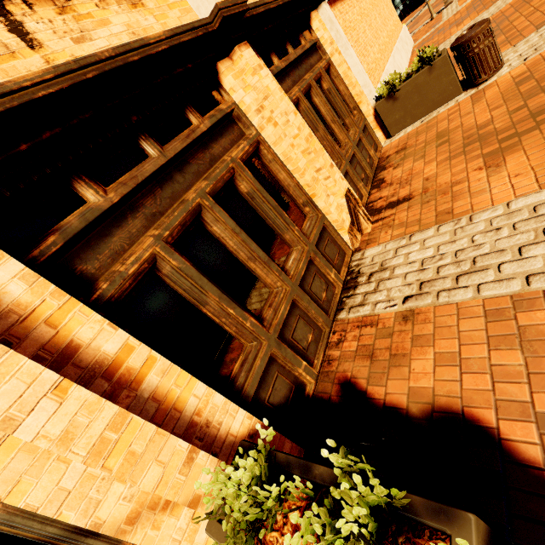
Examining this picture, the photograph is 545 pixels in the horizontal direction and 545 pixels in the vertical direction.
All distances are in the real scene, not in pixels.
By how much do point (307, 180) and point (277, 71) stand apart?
193 centimetres

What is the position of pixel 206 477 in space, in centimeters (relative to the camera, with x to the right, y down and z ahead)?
(-44, 135, 180)

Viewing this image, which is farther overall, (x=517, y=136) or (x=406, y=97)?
(x=406, y=97)

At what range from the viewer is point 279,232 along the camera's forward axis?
352cm

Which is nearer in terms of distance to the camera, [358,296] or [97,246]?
[97,246]

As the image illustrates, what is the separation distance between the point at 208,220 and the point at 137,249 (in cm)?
82

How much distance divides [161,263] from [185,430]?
4.24 ft

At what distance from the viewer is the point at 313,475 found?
1464 millimetres

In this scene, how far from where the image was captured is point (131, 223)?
2246 millimetres

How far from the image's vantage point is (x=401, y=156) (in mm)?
5516

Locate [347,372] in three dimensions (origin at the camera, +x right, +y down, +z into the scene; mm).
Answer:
(785, 1054, 2871)

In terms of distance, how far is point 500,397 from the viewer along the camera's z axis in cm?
188

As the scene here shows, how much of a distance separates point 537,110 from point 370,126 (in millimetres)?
3399

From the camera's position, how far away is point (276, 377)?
2.83 m

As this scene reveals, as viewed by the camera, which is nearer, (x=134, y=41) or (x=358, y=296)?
(x=134, y=41)

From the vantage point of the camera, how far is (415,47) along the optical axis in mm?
12148

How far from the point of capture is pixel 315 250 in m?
3.76

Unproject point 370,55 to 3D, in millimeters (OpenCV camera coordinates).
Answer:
(2809, -6189, 7781)

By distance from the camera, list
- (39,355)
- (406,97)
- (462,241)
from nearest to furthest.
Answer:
(39,355), (462,241), (406,97)

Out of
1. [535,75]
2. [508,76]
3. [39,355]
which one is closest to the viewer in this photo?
[39,355]

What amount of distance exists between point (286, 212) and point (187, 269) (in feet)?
6.11

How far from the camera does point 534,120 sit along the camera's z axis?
11.7 ft

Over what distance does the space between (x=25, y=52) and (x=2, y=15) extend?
0.81 ft
